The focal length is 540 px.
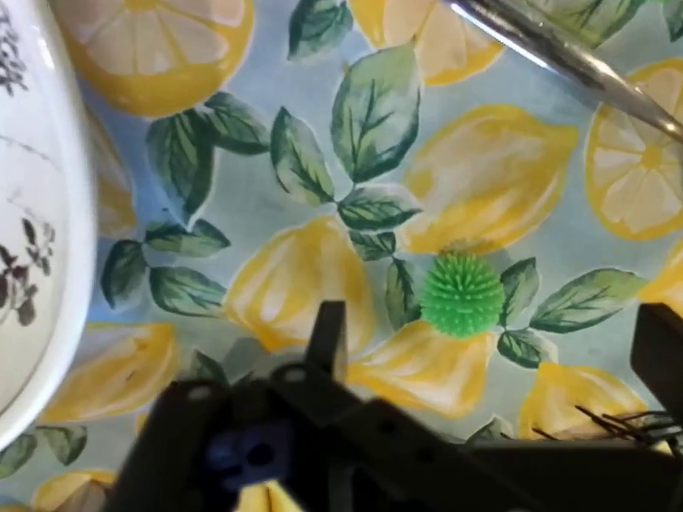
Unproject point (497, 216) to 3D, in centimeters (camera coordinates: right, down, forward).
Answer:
(7.2, -1.8, 24.2)

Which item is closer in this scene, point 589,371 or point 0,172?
point 0,172

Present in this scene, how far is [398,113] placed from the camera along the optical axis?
0.222 m

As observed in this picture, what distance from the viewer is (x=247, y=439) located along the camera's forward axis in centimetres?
11.3

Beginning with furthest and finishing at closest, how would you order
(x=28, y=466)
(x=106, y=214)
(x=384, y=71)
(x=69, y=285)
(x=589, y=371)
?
(x=28, y=466)
(x=589, y=371)
(x=106, y=214)
(x=384, y=71)
(x=69, y=285)

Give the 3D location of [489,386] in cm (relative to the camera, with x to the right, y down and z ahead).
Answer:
(8.0, 7.0, 28.4)

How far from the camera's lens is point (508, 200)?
0.784 feet

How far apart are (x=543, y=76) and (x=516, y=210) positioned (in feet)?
0.193

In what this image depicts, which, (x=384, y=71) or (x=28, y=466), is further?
(x=28, y=466)

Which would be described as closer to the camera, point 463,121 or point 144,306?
point 463,121

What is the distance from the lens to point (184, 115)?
0.225 m

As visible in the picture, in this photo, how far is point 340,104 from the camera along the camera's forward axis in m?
0.223

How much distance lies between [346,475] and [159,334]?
207mm

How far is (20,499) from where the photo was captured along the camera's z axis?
1.116 ft

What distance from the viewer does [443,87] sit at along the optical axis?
0.216 meters

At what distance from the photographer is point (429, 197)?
23.9cm

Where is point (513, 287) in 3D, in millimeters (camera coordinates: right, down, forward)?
(84, 15, 257)

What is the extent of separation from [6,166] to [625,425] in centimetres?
32.7

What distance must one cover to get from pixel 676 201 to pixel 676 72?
5.8 centimetres

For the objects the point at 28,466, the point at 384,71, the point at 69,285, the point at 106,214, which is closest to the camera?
the point at 69,285

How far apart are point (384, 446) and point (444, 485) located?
0.52 inches

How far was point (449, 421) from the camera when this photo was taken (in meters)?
0.294

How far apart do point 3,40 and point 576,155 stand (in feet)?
0.726
